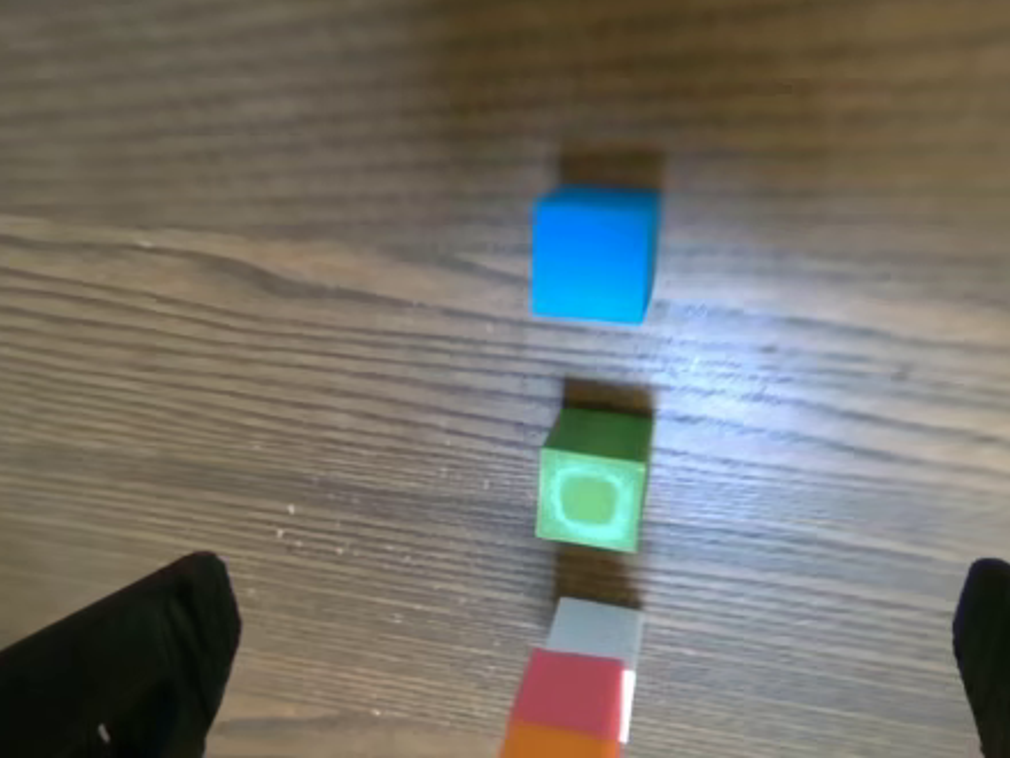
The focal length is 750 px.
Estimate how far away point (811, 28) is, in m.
0.17
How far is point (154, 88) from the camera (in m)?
0.20
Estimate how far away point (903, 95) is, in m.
0.17
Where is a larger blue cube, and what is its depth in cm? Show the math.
Pixel: (593, 265)
Opposite edges: (537, 248), (655, 258)
Size in pixels = √((655 − 537)² + (258 − 248)²) = 118 px
True size ≈ 2.7 cm
Distance from the camera = focal length × true size / size in pixels = 750 × 2.7 / 118 = 17.2 cm
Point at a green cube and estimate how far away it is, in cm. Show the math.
Pixel: (593, 455)
Opposite edges: (585, 542), (600, 412)
Size in pixels = √((600 − 585)² + (542 − 412)²) = 131 px
True size ≈ 3.5 cm
Distance from the camera = focal length × true size / size in pixels = 750 × 3.5 / 131 = 20.0 cm
